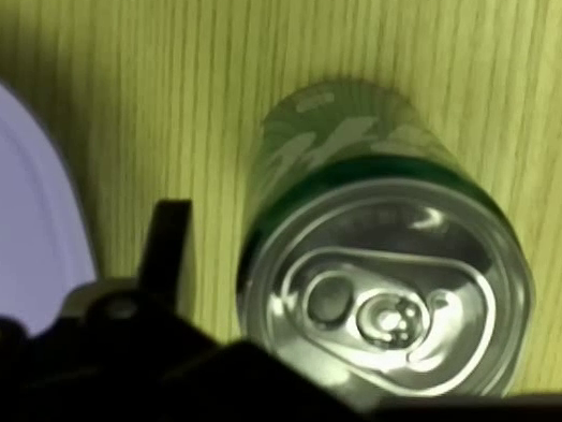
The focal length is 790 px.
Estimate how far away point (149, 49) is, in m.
0.234
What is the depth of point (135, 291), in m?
0.120
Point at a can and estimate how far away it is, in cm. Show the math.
Pixel: (382, 272)
Edge pixels: (249, 228), (527, 267)
Size in the image = sqrt((527 - 249)^2 + (267 - 228)^2) = 281 px
True size ≈ 5.3 cm
Depth = focal length * true size / size in the image = 790 * 5.3 / 281 = 14.9 cm
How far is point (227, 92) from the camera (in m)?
0.237
